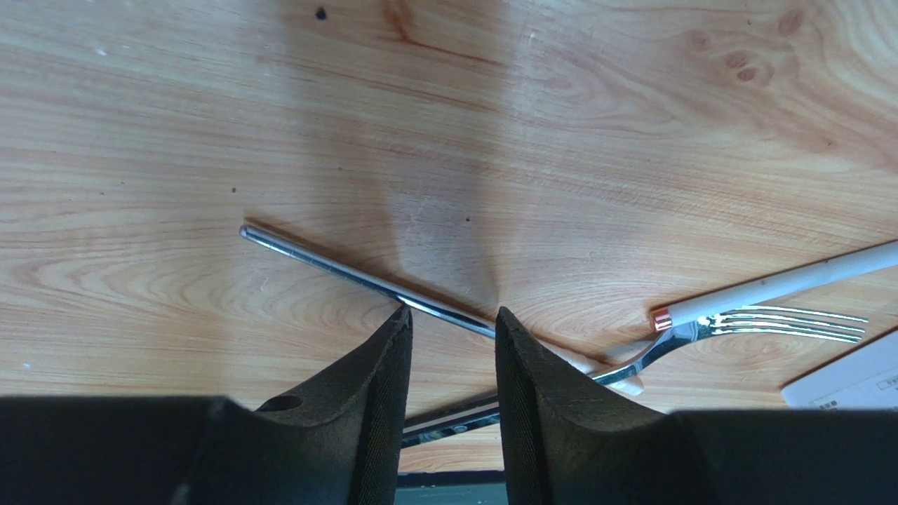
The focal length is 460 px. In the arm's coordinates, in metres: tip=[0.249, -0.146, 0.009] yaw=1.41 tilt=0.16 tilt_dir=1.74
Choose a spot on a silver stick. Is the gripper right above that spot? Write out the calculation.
Silver stick: at (327, 263)
Where the gripper would land: (452, 308)
Error right in the picture ≈ -0.035 m
Error up in the picture ≈ 0.028 m
Picture right, in the arm's axes = (cos(yaw), sin(yaw)) = (cos(1.41), sin(1.41)) = (0.160, 0.987)
Picture up, in the arm's axes = (-sin(yaw), cos(yaw)) = (-0.987, 0.160)
Move = error right * picture right + error up * picture up = -0.035 * (0.160, 0.987) + 0.028 * (-0.987, 0.160) = (-0.033, -0.030) m
Goal = tip + move = (0.249, -0.146) + (-0.033, -0.030) = (0.216, -0.176) m
Distance to move = sqrt((-0.033)^2 + (-0.030)^2) = 0.045 m
Lined up (within 0.02 m)? 0.045 >= 0.02, so no
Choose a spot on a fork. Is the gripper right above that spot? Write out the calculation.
Fork: at (780, 320)
Where the gripper would land: (452, 308)
Error right in the picture ≈ 0.140 m
Error up in the picture ≈ -0.036 m
Picture right, in the arm's axes = (cos(yaw), sin(yaw)) = (cos(1.41), sin(1.41)) = (0.160, 0.987)
Picture up, in the arm's axes = (-sin(yaw), cos(yaw)) = (-0.987, 0.160)
Move = error right * picture right + error up * picture up = 0.140 * (0.160, 0.987) + (-0.036) * (-0.987, 0.160) = (0.058, 0.132) m
Goal = tip + move = (0.249, -0.146) + (0.058, 0.132) = (0.307, -0.014) m
Distance to move = sqrt(0.058^2 + 0.132^2) = 0.144 m
Lined up (within 0.02 m)? 0.144 >= 0.02, so no
